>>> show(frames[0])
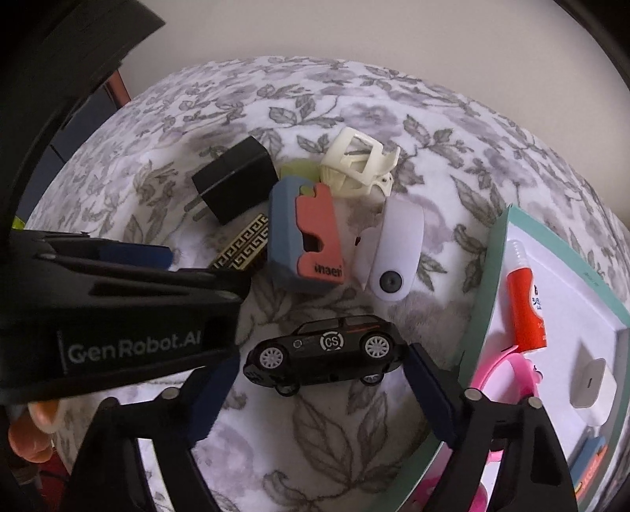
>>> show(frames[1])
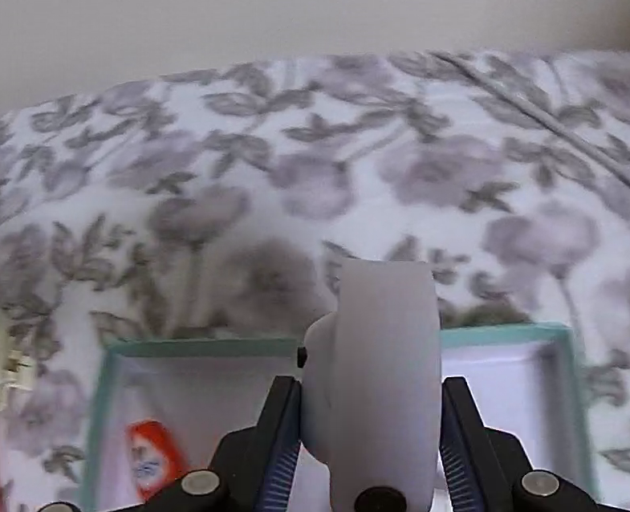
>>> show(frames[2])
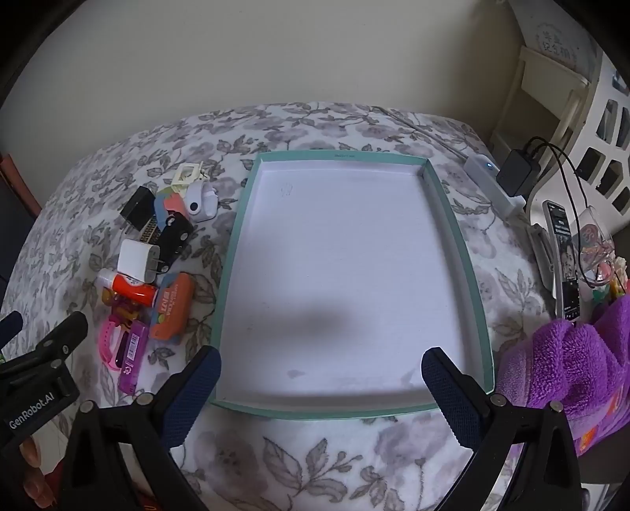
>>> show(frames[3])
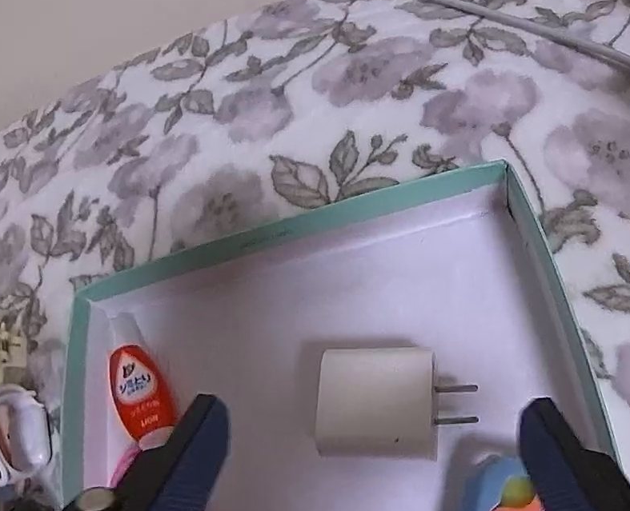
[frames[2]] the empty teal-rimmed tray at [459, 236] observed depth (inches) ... 8.6
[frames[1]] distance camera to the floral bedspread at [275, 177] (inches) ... 12.5
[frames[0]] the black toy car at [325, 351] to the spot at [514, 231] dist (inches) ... 6.1
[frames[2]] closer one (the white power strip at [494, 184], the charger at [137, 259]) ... charger
